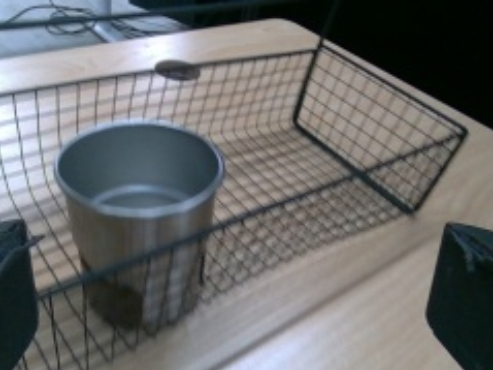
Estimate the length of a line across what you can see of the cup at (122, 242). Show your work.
True size ≈ 10.7 cm
Endpoints: (104, 318), (151, 122)
Apparent size = √((151 - 104)² + (318 - 122)²) = 202 px
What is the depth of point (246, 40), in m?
0.56
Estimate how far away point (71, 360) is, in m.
0.23
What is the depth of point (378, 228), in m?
0.34
